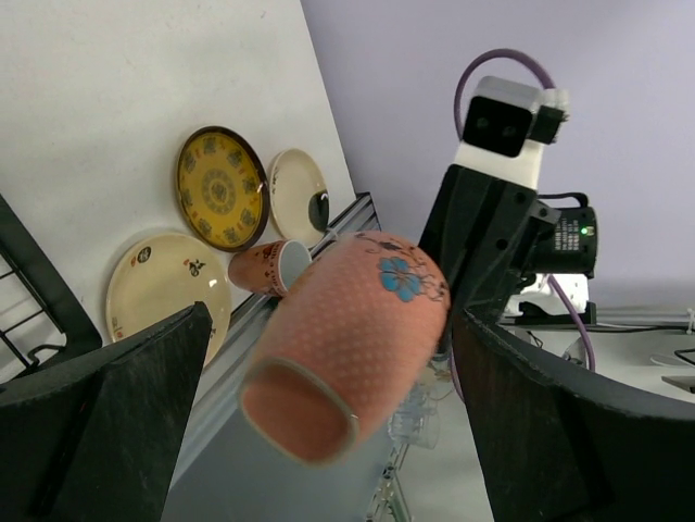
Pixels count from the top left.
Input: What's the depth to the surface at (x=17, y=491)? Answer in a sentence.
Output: From the viewpoint of this photo, the surface at (x=17, y=491) is 6.5 centimeters away.
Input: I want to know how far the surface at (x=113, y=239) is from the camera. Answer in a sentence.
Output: The camera sees the surface at (x=113, y=239) at a depth of 40.2 centimeters.
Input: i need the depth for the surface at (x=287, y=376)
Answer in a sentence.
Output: The surface at (x=287, y=376) appears at a camera distance of 15.5 centimeters.
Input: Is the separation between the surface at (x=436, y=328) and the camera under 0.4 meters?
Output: Yes.
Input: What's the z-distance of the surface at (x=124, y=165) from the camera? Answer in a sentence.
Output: The surface at (x=124, y=165) appears at a camera distance of 41.5 centimeters.
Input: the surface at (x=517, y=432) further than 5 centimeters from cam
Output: Yes.
